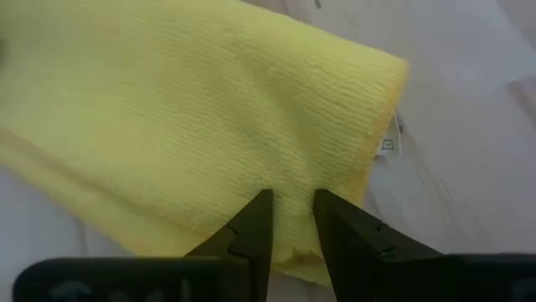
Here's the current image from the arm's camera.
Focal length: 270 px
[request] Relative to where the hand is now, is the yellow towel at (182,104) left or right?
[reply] left
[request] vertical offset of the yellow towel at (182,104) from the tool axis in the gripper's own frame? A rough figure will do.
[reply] 3 cm up
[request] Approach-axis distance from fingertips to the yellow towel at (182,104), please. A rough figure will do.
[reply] approx. 2 cm
